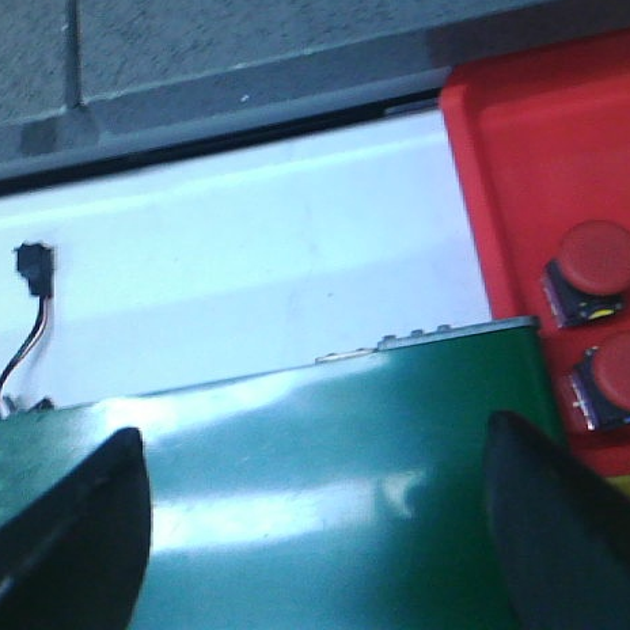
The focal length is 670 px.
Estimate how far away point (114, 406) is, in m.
0.35
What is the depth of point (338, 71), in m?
0.38
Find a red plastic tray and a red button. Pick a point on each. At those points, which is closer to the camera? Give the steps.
Red plastic tray: pixel (621, 126), depth: about 41.5 cm
Red button: pixel (600, 253), depth: about 31.8 cm
Depths: 31.8 < 41.5
Closer: red button
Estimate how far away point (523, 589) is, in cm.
9.9
